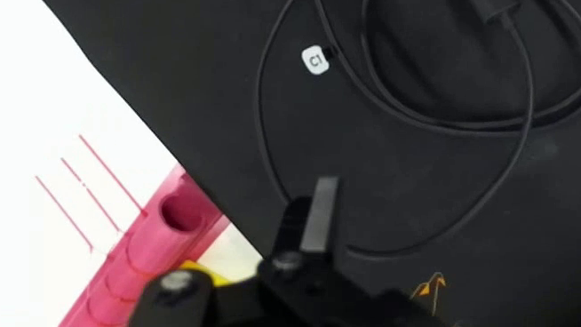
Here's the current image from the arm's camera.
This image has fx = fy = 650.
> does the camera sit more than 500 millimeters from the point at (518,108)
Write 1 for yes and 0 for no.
0
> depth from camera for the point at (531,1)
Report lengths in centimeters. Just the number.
24.5
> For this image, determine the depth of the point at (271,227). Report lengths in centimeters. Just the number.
36.1
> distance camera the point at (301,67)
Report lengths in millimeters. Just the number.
306
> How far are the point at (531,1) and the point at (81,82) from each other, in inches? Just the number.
9.8
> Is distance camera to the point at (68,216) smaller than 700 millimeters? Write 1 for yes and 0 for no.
1
